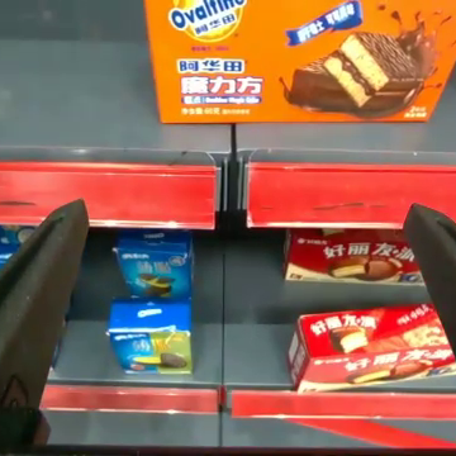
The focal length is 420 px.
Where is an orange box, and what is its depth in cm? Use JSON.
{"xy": [262, 61], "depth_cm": 23.5}
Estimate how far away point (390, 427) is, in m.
0.61
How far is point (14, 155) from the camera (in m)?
0.25
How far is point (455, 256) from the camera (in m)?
0.10
